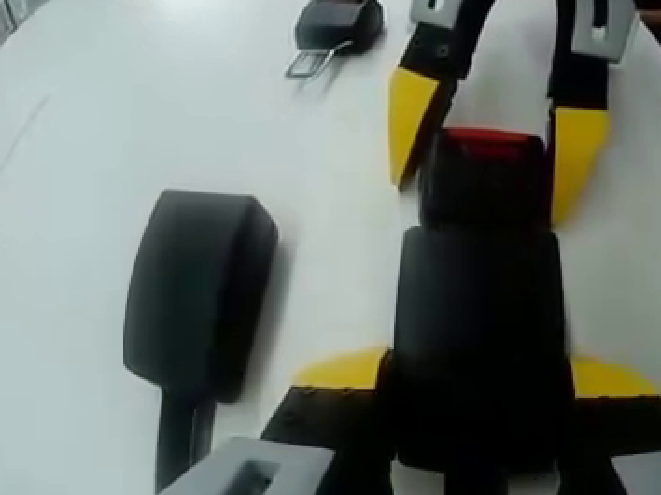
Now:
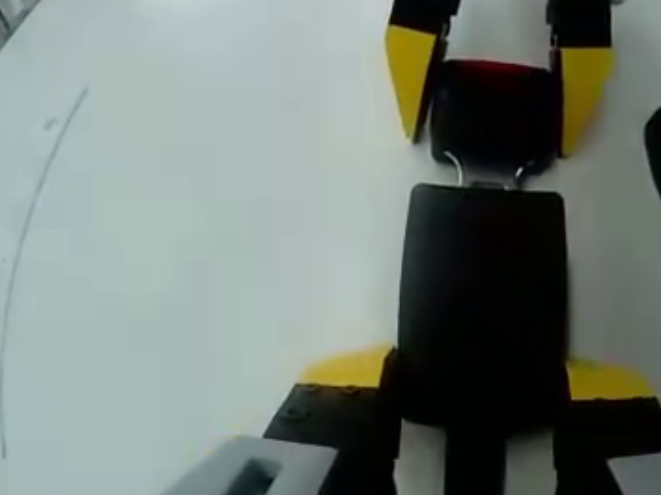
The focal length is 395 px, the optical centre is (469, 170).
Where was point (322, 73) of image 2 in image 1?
[190, 98]
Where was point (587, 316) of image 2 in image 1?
[300, 323]
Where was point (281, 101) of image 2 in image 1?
[156, 119]
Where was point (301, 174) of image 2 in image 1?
[147, 175]
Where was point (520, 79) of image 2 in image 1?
moved
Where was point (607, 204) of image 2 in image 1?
[360, 223]
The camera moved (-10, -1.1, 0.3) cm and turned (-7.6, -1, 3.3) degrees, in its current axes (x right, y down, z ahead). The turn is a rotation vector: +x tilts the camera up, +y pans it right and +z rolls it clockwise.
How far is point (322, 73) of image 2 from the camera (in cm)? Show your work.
Same point in image 1: (190, 98)
Lens distortion: too large to triangulate
Estimated depth ≈ 19.8 cm
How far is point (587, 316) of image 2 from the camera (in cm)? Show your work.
Same point in image 1: (300, 323)
Lens distortion: too large to triangulate
Estimated depth ≈ 13.3 cm
